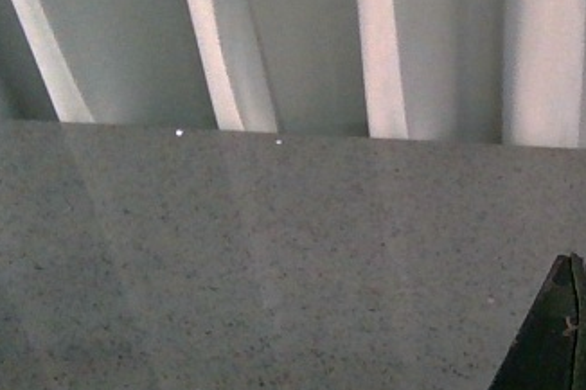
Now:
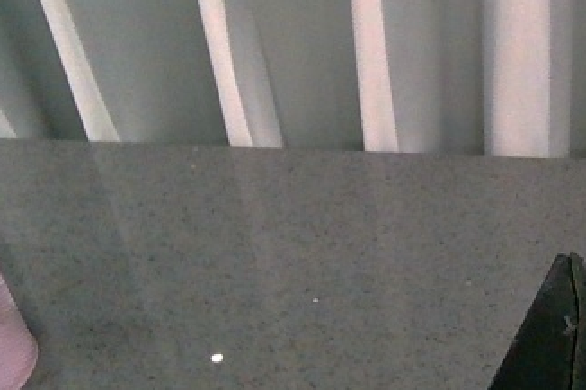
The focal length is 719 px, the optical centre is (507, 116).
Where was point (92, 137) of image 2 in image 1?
[63, 117]
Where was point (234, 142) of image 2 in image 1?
[223, 125]
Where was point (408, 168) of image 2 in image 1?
[419, 158]
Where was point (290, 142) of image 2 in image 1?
[285, 126]
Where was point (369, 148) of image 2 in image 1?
[375, 134]
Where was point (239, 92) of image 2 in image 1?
[228, 71]
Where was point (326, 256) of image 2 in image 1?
[326, 265]
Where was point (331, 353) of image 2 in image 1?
[332, 388]
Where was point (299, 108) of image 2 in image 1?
[296, 89]
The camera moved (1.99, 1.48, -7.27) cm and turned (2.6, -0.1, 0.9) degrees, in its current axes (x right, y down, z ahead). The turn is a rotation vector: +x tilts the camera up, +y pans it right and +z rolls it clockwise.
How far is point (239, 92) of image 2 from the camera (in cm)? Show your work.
Match in image 1: (228, 71)
Lens distortion: small
Without the rotation = (228, 71) rotated by (-2.6, 0.1, -0.9) degrees = (229, 108)
Parallax in y = 108 - 92 = 16 px
Pixels from centre = 108 - 116 = -8 px
Depth = (focal length * move down - pixels from centre * move ahead) / parallax = (719 * 1.48 - (-8) * (-7.27)) / 16 = (1064.12 - 58.16) / 16 = 1005.96 / 16 = 62.9 cm
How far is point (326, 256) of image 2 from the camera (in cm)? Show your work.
Match in image 1: (326, 265)
Lens distortion: small
Without the rotation = (326, 265) rotated by (-2.6, 0.1, -0.9) degrees = (328, 302)
Parallax in y = 302 - 256 = 46 px
Pixels from centre = 302 - 116 = 186 px
Depth = (focal length * move down - pixels from centre * move ahead) / parallax = (719 * 1.48 - 186 * (-7.27)) / 46 = (1064.12 - (-1352.22)) / 46 = 2416.34 / 46 = 52.5 cm
